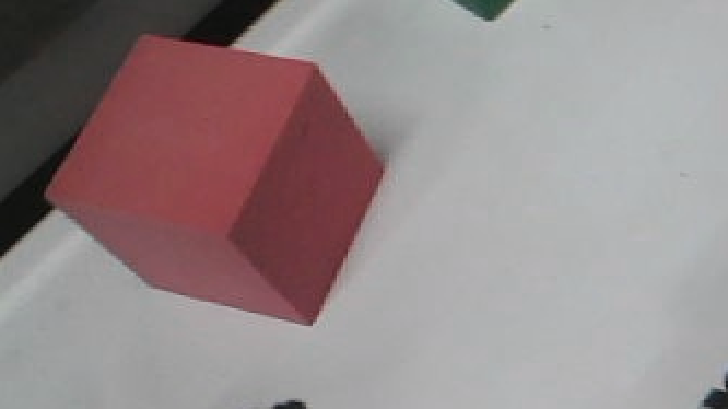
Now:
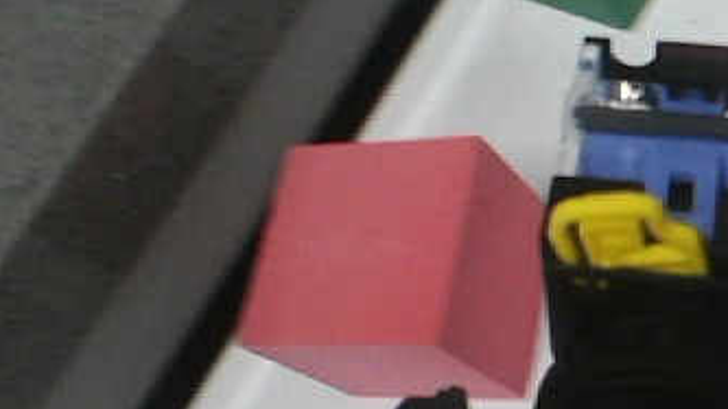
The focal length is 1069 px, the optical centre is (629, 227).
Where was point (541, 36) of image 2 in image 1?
[409, 6]
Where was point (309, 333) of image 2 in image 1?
[111, 201]
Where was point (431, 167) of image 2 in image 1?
[266, 80]
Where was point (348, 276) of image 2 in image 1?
[162, 158]
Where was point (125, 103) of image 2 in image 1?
out of view
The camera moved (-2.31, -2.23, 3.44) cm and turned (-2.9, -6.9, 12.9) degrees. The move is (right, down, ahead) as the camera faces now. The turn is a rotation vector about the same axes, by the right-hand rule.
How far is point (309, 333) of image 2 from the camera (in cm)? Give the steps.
In image 1: (111, 201)
Lens distortion: small
Corrected for the turn = (111, 201) rotated by (2.9, 6.9, -12.9) degrees = (262, 247)
Disparity in y = 247 - 333 = -86 px
Pixels from centre = 247 - 227 = 20 px
Depth = (focal length * move down - pixels from centre * move ahead) / disparity = (1069 * (-2.23) - 20 * 3.44) / (-86) = (-2383.87 - 68.8) / (-86) = -2452.67 / (-86) = 28.5 cm
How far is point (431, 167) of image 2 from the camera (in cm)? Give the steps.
In image 1: (266, 80)
Lens distortion: small
Corrected for the turn = (266, 80) rotated by (2.9, 6.9, -12.9) degrees = (373, 99)
Disparity in y = 99 - 167 = -68 px
Pixels from centre = 99 - 227 = -128 px
Depth = (focal length * move down - pixels from centre * move ahead) / disparity = (1069 * (-2.23) - (-128) * 3.44) / (-68) = (-2383.87 - (-440.32)) / (-68) = -1943.55 / (-68) = 28.6 cm
